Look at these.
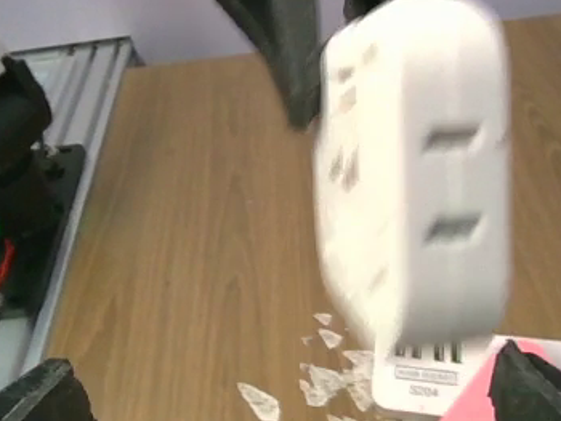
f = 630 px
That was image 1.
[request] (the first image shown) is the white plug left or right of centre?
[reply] right
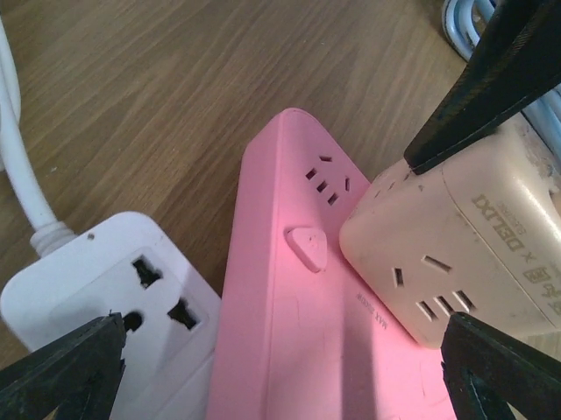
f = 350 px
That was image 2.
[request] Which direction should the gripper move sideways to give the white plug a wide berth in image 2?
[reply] left
